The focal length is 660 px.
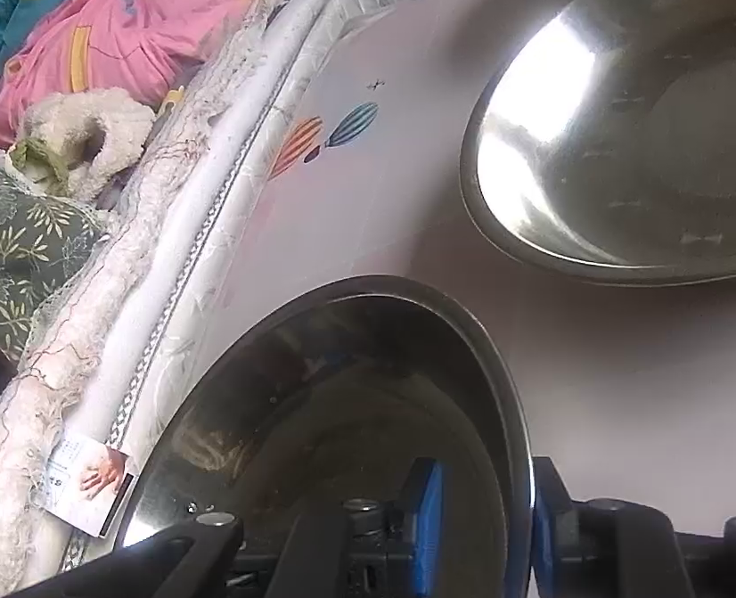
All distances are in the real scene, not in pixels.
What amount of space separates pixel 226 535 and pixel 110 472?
36.0 centimetres

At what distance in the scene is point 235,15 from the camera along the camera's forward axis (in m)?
0.860

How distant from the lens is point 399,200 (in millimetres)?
329

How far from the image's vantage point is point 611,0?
253 millimetres

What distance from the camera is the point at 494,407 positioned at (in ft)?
0.465

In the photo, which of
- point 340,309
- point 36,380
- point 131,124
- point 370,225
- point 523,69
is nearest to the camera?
point 340,309

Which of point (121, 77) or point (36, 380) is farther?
point (121, 77)

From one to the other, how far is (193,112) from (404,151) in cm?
33.9

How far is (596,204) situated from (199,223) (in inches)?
16.59

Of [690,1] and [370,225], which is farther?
[370,225]

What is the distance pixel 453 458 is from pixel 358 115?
12.53 inches

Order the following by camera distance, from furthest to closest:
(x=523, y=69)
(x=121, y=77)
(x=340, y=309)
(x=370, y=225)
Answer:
(x=121, y=77), (x=370, y=225), (x=523, y=69), (x=340, y=309)

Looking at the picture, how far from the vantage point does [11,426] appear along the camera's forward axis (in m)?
0.389

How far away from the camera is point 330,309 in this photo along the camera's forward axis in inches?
7.87

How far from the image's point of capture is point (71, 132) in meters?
0.672

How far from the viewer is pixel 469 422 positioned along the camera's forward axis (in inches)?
6.51

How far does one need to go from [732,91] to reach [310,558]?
21.7cm

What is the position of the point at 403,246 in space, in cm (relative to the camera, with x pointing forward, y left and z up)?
(30.0, -1.6, 2.4)

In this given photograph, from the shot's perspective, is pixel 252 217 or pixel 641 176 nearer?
pixel 641 176

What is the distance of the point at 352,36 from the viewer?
0.578 metres

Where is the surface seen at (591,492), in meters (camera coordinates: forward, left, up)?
(0.166, -0.059, -0.052)

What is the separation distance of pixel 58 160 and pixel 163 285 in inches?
10.82

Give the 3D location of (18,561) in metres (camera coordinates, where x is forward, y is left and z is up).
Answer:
(0.358, 0.228, -0.160)
